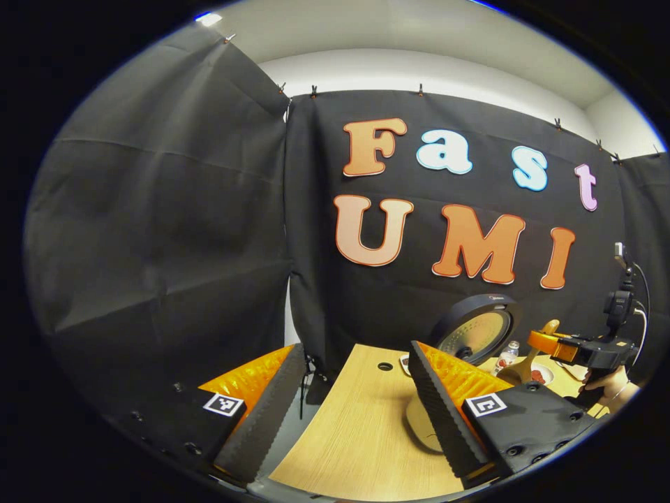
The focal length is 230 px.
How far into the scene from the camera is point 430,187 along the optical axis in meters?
0.80

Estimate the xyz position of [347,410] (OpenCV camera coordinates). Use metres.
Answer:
(0.024, 0.494, 0.466)

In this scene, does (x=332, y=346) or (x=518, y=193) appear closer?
(x=518, y=193)

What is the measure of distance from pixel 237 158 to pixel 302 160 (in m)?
0.37

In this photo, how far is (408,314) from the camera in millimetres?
877

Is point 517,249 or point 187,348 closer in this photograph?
point 187,348

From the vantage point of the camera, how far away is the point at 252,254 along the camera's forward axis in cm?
80.0

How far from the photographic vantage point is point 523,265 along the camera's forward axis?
26.90 inches

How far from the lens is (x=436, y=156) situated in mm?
782

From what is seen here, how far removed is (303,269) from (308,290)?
0.414 ft

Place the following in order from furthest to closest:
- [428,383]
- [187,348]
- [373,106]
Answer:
[373,106] → [187,348] → [428,383]

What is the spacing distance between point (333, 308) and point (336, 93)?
4.160 feet

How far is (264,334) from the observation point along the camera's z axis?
34.62 inches

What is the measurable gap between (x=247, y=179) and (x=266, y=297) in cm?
53.0

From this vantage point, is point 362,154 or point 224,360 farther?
point 362,154

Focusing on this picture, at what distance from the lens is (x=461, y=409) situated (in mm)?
59

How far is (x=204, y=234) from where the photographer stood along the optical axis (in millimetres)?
575

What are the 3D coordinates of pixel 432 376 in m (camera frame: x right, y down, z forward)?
(0.049, 0.074, 0.091)

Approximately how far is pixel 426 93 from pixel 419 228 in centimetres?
78.7

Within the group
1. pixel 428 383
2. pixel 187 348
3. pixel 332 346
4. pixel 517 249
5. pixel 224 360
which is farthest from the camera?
pixel 332 346

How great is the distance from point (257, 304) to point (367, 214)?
60.2cm

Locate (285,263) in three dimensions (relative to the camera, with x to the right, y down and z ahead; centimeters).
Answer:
(-22.3, 5.9, 99.1)

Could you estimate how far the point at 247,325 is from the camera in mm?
763
